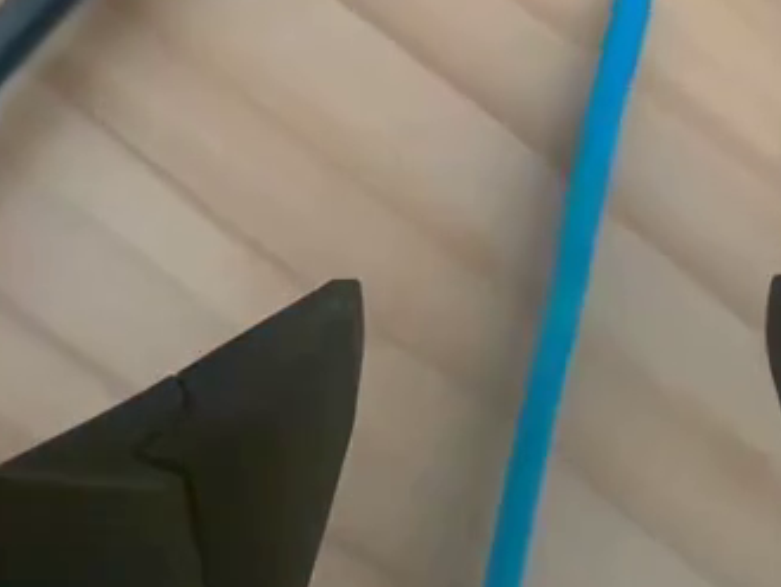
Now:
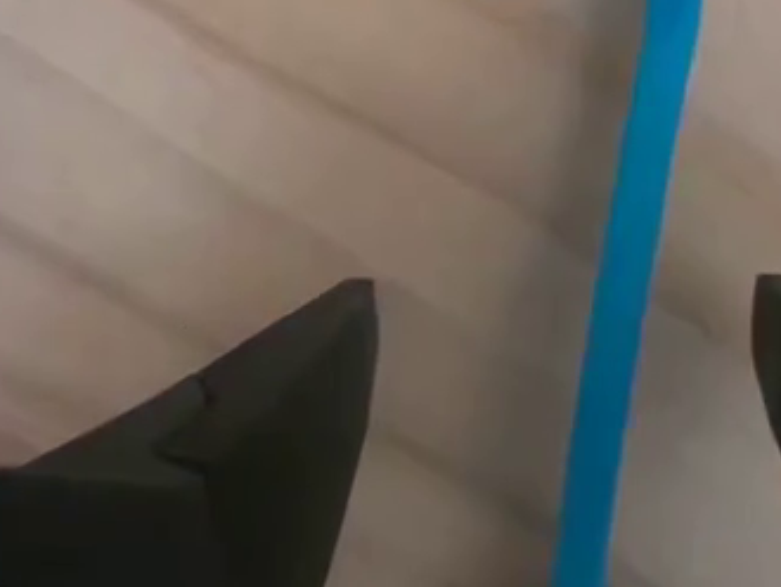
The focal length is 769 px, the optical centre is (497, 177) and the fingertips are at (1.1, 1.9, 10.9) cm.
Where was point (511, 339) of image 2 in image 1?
[446, 478]
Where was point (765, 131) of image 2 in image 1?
[640, 344]
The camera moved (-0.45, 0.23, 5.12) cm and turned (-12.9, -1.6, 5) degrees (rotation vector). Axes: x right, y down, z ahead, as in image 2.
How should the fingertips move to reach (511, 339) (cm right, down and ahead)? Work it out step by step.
In image 1: (446, 478)
Lens distortion: too large to triangulate
Depth by eye ≈ 11.3 cm
Right of the camera = (x − centre x) × depth ÷ focal length = (511 − 497) × 11.3 ÷ 769 = 0.2 cm
Down from the camera = (y − centre y) × depth ÷ focal length = (339 − 177) × 11.3 ÷ 769 = 2.4 cm
Offset = (right, down, depth) − fingertips = (0.2, 2.4, 11.3) − (1.1, 1.9, 10.9) = (-0.9, 0.5, 0.4) cm
Between the fingers? yes
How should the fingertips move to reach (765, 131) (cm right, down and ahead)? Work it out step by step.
In image 1: (640, 344)
Lens distortion: small
Without the rotation = (640, 344) rotated by (12.9, 1.6, -5) degrees = (665, 155)
Parallax in x = 665 − 765 = -100 px
Pixels from centre = 665 − 497 = 168 px
Depth = (focal length × move right − pixels from centre × move ahead) ÷ parallax = (769 × (-0.45) − 168 × 5.12) ÷ (-100) = (-346.05 − 860.16) ÷ (-100) = -1206.21 ÷ (-100) = 12.1 cm
Right of the camera = (x − centre x) × depth ÷ focal length = (765 − 497) × 12.1 ÷ 769 = 4.2 cm
Down from the camera = (y − centre y) × depth ÷ focal length = (131 − 177) × 12.1 ÷ 769 = -0.7 cm
Offset = (right, down, depth) − fingertips = (4.2, -0.7, 12.1) − (1.1, 1.9, 10.9) = (3.1, -2.6, 1.2) cm
Between the fingers? no
